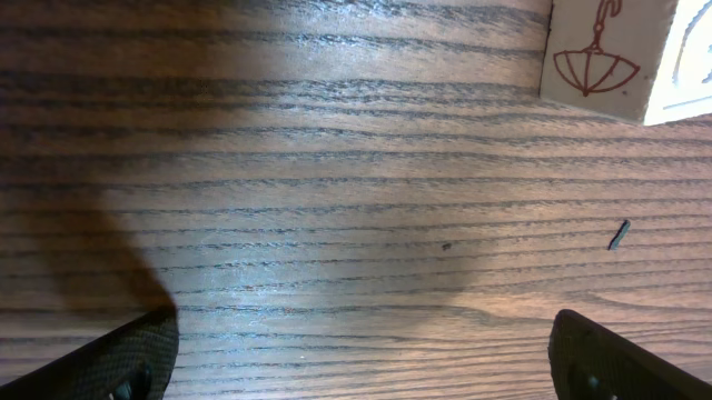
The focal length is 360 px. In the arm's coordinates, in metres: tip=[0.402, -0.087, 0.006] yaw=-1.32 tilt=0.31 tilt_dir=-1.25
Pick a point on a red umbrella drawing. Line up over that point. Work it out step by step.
Red umbrella drawing: at (606, 56)
Where the gripper would land: (338, 288)
Error right in the picture ≈ 0.055 m
Error up in the picture ≈ 0.067 m
Picture right, in the arm's axes = (cos(yaw), sin(yaw)) = (cos(-1.32), sin(-1.32)) = (0.248, -0.969)
Picture up, in the arm's axes = (-sin(yaw), cos(yaw)) = (0.969, 0.248)
Move = error right · picture right + error up · picture up = 0.055 · (0.248, -0.969) + 0.067 · (0.969, 0.248) = (0.079, -0.037) m
Target = tip + move = (0.402, -0.087) + (0.079, -0.037) = (0.481, -0.124) m
Length of the move = √(0.079² + (-0.037)²) = 0.087 m
Lined up before moving (within 0.02 m)? 0.087 ≥ 0.02, so no
